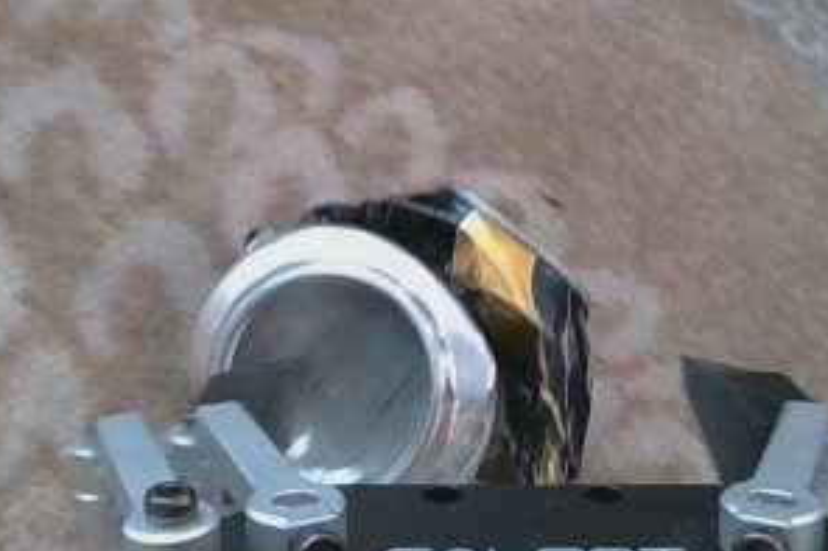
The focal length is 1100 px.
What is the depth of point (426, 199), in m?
0.257
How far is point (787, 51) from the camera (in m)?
0.584
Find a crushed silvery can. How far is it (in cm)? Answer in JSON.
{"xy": [395, 339], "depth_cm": 22.3}
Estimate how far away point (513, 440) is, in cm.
23.6
